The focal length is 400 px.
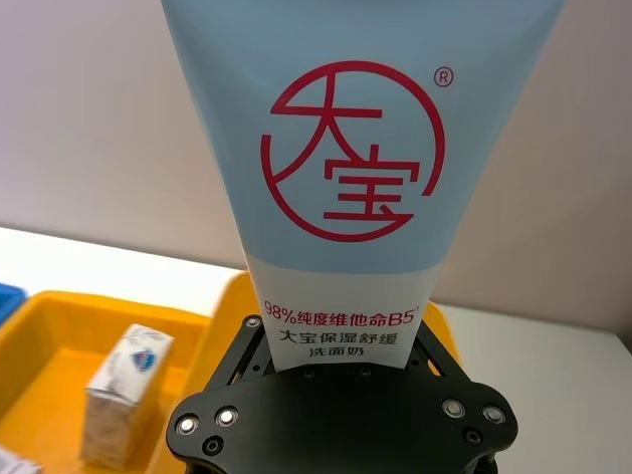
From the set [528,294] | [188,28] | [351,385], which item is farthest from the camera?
[528,294]

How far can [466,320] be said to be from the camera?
47.9 cm

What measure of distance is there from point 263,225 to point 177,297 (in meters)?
0.41

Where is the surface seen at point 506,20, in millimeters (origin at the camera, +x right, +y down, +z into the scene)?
(31, -35, 62)

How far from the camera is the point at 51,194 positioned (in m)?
0.46

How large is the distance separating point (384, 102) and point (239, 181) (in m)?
0.03

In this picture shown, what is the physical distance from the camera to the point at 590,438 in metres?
0.36

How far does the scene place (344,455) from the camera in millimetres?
93

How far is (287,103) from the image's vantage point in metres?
0.07

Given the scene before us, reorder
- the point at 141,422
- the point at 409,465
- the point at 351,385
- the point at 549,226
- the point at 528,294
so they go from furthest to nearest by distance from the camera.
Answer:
1. the point at 528,294
2. the point at 549,226
3. the point at 141,422
4. the point at 351,385
5. the point at 409,465

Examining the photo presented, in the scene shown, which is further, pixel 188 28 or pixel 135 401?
pixel 135 401

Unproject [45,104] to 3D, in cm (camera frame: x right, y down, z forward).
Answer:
(-27.3, -13.3, 39.4)

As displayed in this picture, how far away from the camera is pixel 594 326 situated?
497 mm

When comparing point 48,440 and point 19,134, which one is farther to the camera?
point 19,134

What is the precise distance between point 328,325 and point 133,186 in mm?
405

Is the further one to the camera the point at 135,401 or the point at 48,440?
the point at 48,440

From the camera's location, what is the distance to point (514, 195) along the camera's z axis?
398 mm

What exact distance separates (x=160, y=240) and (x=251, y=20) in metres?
0.47

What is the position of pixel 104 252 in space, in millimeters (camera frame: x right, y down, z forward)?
(-262, 19, 488)

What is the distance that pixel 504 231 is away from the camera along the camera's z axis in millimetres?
424

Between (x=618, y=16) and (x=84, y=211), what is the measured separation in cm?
56.2

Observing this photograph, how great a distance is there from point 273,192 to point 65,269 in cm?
47.0

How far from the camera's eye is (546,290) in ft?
1.54
